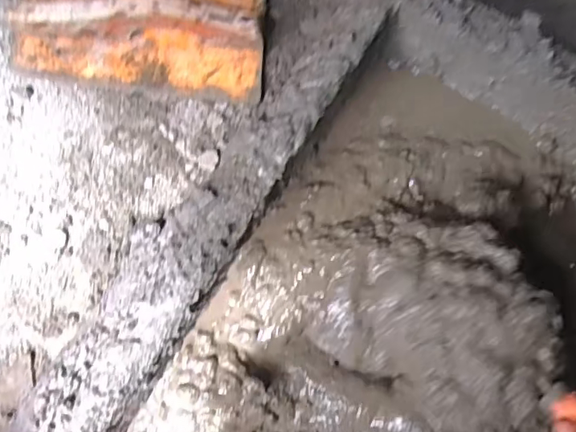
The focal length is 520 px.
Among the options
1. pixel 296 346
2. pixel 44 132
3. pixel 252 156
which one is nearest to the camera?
pixel 252 156

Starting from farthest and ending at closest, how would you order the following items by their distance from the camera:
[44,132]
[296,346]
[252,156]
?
[44,132] > [296,346] > [252,156]

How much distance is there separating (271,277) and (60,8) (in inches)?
13.90

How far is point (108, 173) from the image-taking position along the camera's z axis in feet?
1.791

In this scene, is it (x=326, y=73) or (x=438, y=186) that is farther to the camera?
(x=438, y=186)

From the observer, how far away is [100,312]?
0.495 m

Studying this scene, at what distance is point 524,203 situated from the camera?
520mm

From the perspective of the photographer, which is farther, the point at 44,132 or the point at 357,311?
the point at 44,132

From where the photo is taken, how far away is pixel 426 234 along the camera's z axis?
472mm

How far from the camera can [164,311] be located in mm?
398

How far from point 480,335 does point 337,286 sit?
0.413 feet

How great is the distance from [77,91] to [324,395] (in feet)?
1.363

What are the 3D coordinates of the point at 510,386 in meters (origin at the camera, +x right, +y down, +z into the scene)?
(0.175, 0.135, 0.413)

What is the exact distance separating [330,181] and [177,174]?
166mm

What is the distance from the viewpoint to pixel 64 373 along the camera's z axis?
0.468 metres

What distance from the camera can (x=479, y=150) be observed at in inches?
21.23

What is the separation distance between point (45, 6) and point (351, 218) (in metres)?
0.383

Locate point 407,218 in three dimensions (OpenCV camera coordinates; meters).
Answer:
(0.111, 0.002, 0.489)

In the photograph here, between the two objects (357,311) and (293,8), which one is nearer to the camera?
(357,311)

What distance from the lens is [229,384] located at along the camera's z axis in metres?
0.459

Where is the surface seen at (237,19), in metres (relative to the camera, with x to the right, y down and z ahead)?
(-0.053, -0.204, 0.545)

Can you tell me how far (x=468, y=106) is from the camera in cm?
55.5

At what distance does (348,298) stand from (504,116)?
0.840ft
